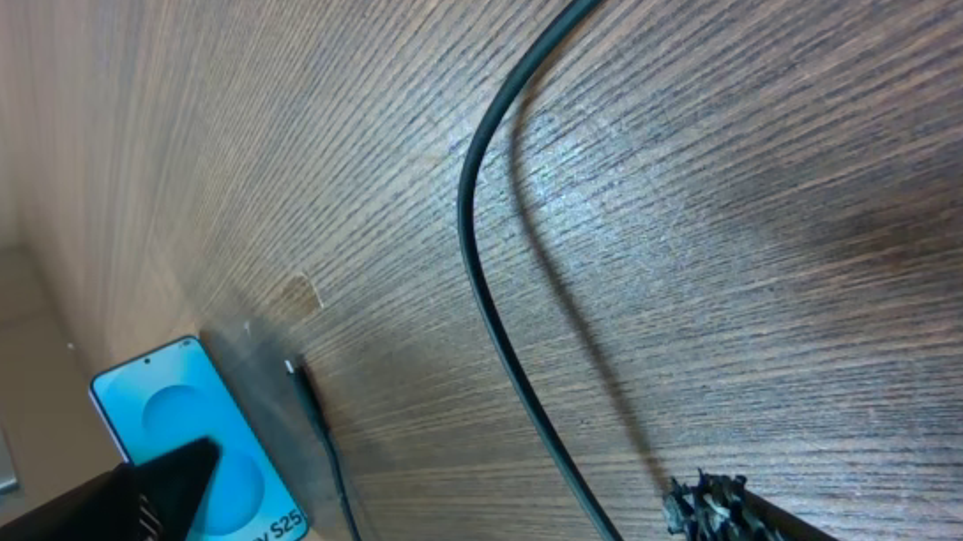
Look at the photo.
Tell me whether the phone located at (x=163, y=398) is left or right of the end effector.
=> Left
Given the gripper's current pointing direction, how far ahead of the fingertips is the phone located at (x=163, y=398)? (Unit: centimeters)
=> Roughly 20.8 centimeters
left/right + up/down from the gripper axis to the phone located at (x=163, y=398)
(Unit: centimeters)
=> Left 15.0 centimeters, down 12.6 centimeters
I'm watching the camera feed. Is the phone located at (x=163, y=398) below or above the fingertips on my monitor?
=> Above
